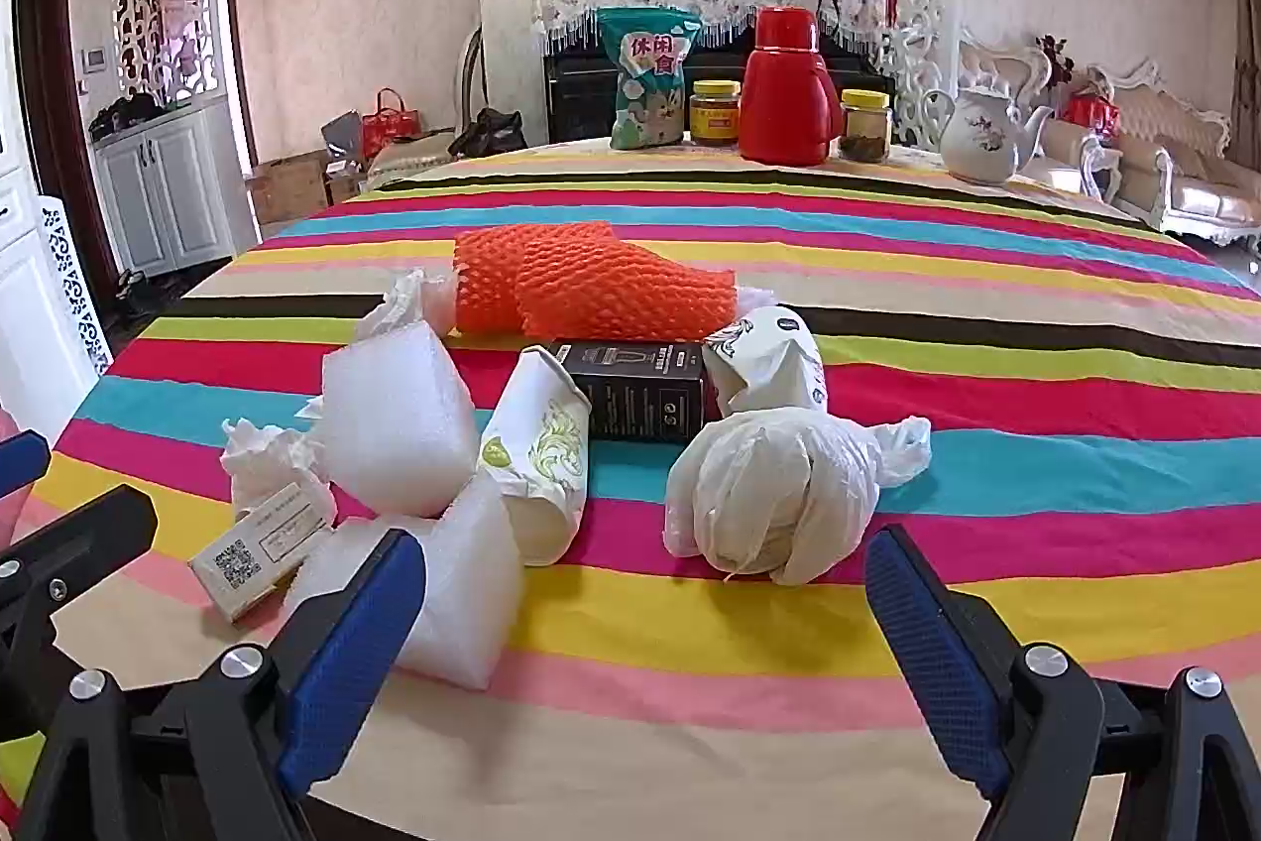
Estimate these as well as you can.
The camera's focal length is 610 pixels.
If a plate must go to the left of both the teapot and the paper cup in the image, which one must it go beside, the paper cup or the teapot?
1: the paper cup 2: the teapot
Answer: 1: the paper cup
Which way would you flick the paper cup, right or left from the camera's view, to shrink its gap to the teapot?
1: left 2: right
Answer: 2: right
